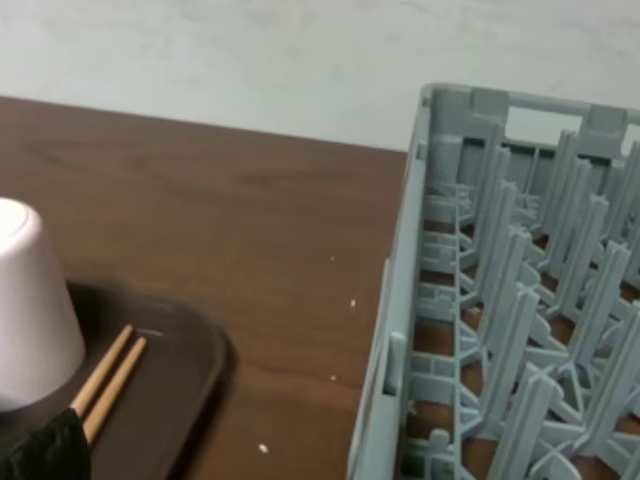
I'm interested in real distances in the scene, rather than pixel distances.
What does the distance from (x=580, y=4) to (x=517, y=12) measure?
5.4 centimetres

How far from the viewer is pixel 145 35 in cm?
59.9

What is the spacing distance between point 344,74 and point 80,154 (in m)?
0.247

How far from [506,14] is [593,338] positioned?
1.053 ft

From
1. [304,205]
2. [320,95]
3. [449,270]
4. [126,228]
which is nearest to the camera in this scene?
[449,270]

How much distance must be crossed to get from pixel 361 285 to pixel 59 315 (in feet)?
0.610

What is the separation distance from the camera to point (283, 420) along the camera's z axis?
31.4 centimetres

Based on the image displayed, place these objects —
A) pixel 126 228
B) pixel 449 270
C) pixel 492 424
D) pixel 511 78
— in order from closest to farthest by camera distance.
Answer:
pixel 492 424 → pixel 449 270 → pixel 126 228 → pixel 511 78

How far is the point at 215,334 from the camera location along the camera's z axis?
357mm

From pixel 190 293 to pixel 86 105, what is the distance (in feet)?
1.112

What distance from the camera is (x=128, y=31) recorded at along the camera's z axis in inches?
23.62

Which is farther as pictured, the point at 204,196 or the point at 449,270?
the point at 204,196

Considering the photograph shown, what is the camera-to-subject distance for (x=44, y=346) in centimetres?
30.6

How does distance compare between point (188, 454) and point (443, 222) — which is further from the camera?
point (443, 222)

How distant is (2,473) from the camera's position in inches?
3.10

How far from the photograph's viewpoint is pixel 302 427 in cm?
31.1

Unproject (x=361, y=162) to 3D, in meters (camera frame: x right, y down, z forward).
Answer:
(0.041, -0.074, 0.582)

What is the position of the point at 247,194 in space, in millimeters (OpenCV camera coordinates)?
(-58, -38, 515)

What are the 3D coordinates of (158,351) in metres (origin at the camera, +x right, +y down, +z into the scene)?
(-0.087, 0.061, 0.346)

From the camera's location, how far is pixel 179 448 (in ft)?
0.960

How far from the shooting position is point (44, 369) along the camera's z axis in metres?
0.309

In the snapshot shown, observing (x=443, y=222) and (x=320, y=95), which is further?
(x=320, y=95)

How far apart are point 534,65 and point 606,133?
0.361ft
